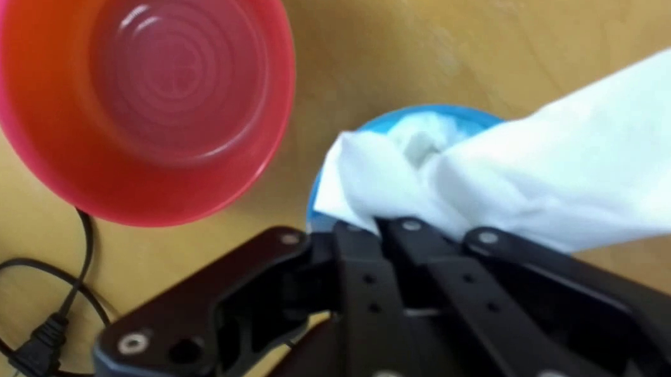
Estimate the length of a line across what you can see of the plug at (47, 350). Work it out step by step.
Actual span ≈ 2.2 cm
Edge pixels: (31, 335), (59, 361)
Apparent span = √((59 - 31)² + (361 - 335)²) = 38 px
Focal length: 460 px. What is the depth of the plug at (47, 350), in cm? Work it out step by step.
Distance = focal length · actual span / apparent span = 460 · 2.2 / 38 = 26.6 cm
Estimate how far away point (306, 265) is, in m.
0.12
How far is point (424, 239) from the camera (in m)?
0.12
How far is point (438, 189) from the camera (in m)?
0.14
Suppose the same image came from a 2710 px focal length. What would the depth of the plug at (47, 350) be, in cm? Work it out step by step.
Distance = focal length · actual span / apparent span = 2710 · 2.2 / 38 = 156.9 cm
